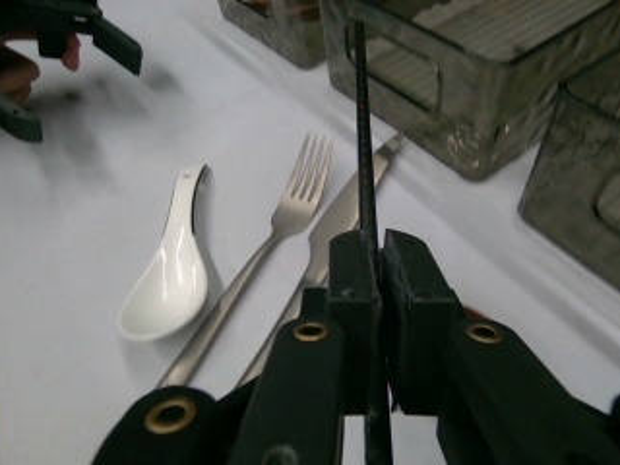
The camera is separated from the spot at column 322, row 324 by 7.2 centimeters.
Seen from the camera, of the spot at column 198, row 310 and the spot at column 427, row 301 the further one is the spot at column 198, row 310.
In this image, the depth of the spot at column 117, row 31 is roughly 31.7 centimeters.
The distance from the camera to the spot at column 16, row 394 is 20.7 centimeters.
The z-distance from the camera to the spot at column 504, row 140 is 22.1 centimeters.
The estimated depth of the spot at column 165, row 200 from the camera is 27.3 centimeters.
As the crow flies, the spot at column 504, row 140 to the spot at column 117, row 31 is 28.3 centimeters.
